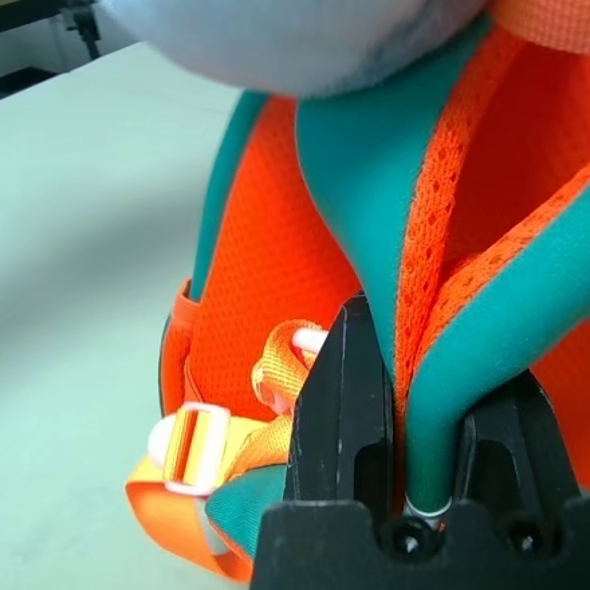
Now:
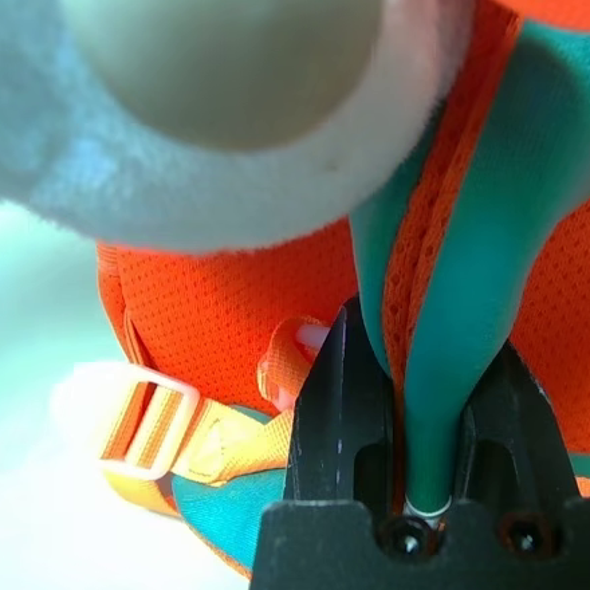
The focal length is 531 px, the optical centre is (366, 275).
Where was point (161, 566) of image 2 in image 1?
out of view
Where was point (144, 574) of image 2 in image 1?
out of view
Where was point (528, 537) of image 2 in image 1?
on the gripper
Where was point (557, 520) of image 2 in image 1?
on the gripper
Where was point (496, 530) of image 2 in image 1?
on the gripper
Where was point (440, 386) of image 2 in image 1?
moved
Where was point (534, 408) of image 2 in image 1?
on the gripper
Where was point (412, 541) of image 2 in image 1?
on the gripper
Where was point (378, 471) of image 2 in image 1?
on the gripper
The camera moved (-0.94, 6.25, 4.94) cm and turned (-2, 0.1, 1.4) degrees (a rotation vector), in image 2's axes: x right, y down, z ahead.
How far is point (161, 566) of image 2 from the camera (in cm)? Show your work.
Match in image 1: out of view, so can't triangulate
Depth ≈ 18.7 cm
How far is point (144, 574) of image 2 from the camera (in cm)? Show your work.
Match in image 1: out of view, so can't triangulate
Depth ≈ 18.5 cm
